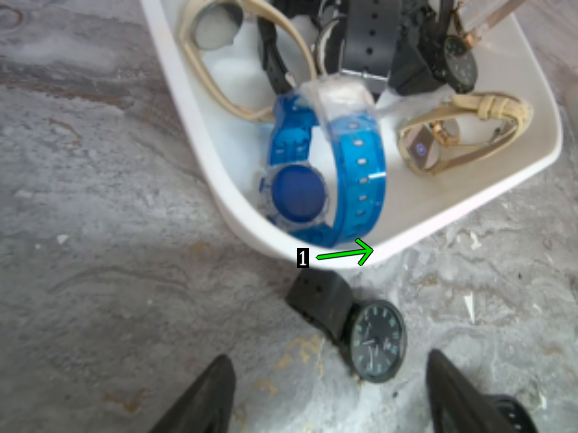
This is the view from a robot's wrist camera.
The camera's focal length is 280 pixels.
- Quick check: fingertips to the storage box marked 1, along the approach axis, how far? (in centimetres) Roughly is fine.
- I'd say 2 cm.
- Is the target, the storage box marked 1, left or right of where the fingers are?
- Right, no doubt.
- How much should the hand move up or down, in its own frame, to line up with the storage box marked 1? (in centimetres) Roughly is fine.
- It's 3 cm up.
